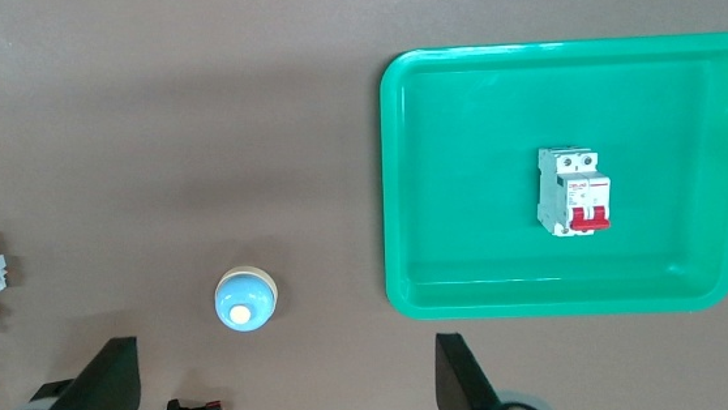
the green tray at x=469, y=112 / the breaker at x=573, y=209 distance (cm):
12.5
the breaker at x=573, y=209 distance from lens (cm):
42.9
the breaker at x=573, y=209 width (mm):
60
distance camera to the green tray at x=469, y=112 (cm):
47.8
